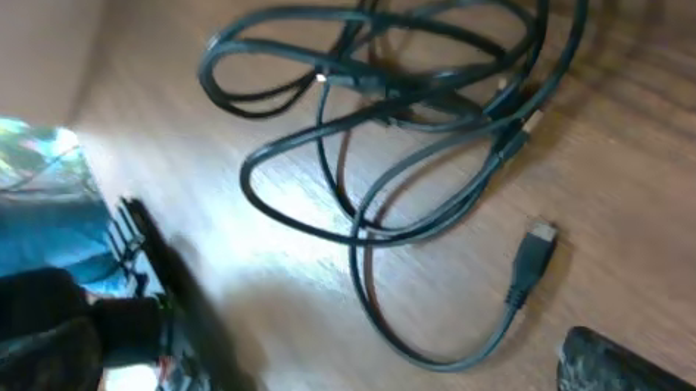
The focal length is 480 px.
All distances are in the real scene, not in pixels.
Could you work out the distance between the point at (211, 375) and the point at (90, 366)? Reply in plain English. The straight-line distance between the point at (211, 375) and the point at (90, 366) is 34.8 cm.
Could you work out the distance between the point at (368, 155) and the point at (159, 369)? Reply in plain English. The straight-line distance between the point at (368, 155) and the point at (159, 369) is 29.3 cm.
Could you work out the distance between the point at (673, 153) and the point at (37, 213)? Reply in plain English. The straight-line distance between the point at (673, 153) and the point at (37, 213) is 132.9 cm.
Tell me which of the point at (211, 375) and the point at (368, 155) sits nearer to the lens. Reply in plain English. In the depth comparison of the point at (211, 375) and the point at (368, 155), the closer one is the point at (368, 155).
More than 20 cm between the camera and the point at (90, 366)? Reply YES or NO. NO.
